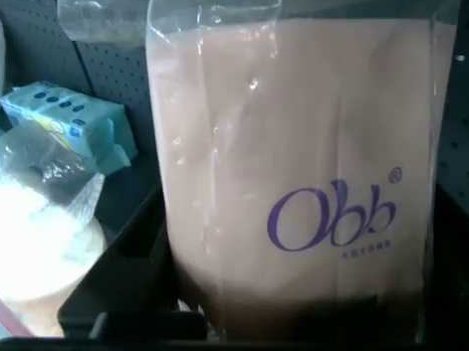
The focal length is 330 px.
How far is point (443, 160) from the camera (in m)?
0.321
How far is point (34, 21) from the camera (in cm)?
59.8
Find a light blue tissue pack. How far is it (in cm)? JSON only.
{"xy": [84, 120], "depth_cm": 52.1}
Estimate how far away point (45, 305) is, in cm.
21.0
